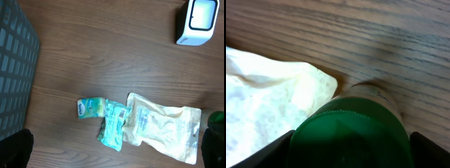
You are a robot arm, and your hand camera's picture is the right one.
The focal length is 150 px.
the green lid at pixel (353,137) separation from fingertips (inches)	1.1
